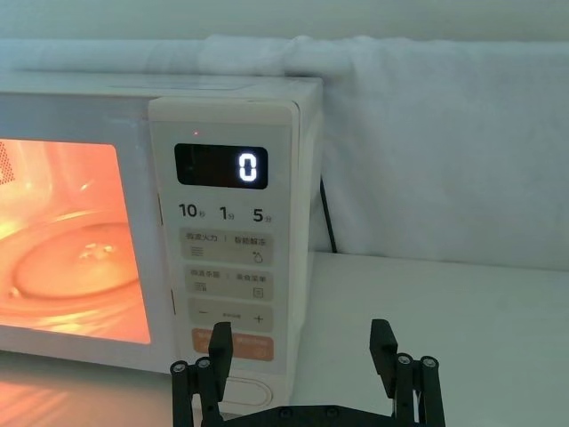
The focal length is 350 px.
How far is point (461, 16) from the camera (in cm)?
46.3
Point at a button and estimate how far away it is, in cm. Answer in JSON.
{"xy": [253, 391], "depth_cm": 26.0}
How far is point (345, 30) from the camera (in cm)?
48.9
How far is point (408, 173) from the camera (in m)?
0.46
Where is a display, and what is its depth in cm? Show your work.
Pixel: (223, 165)
Opposite edges: (176, 164), (268, 168)
Span in the image = √((268 − 176)² + (168 − 164)²) = 92 px
Real span ≈ 5.2 cm
Distance = focal length × real span ÷ span in the image = 350 × 5.2 ÷ 92 = 19.8 cm
